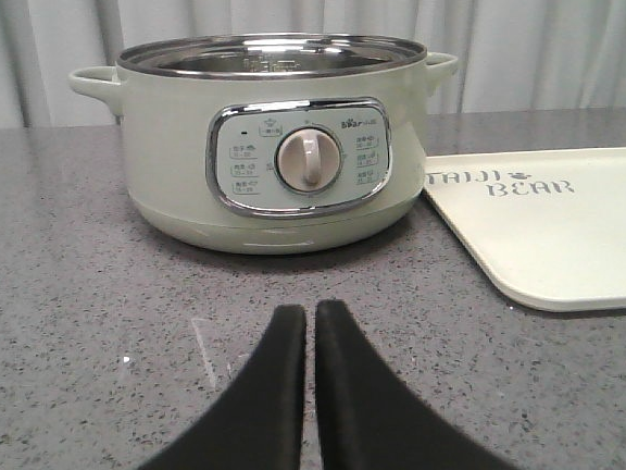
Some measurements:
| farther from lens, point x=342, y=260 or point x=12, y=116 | Point x=12, y=116 |
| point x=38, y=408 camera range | 26.3 cm |
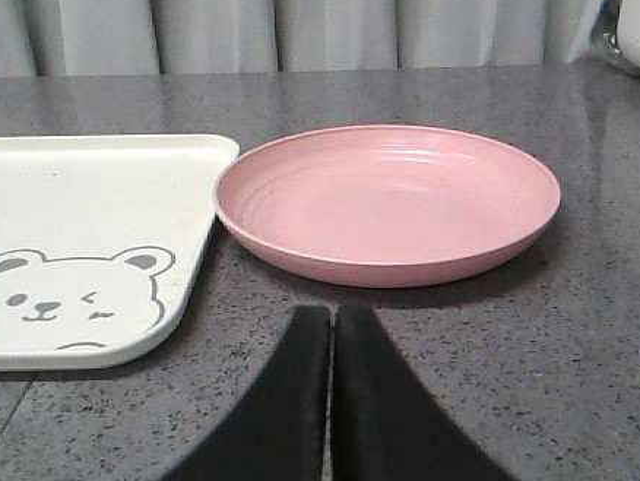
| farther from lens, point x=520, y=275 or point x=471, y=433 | Point x=520, y=275 |
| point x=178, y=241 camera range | 41.1 cm |
